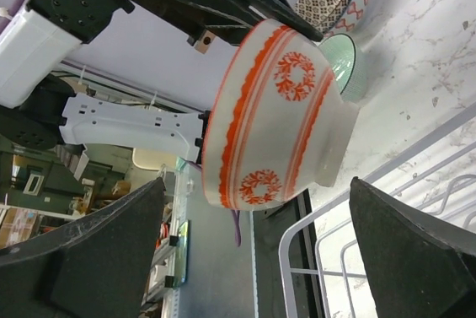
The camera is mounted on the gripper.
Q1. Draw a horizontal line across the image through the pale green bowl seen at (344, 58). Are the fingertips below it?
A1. yes

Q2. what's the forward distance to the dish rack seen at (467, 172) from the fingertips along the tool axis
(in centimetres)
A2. ~9.0 cm

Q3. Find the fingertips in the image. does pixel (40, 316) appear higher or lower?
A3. lower

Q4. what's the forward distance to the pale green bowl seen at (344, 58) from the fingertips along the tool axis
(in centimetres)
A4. ~29.8 cm

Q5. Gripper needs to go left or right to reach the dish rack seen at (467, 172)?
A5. right

